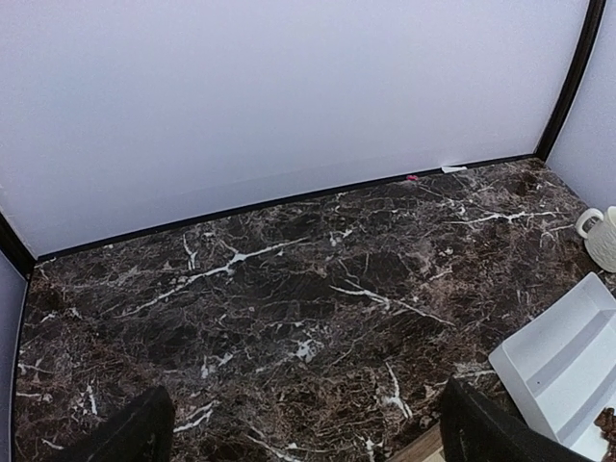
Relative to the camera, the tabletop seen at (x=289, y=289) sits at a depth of 421 mm.
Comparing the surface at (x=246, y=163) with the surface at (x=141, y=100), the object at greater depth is the surface at (x=246, y=163).
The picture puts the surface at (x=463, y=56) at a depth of 460 mm.
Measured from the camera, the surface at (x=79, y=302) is 392 mm away.
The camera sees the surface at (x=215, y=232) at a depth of 488 mm.
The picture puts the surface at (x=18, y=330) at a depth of 353 mm.
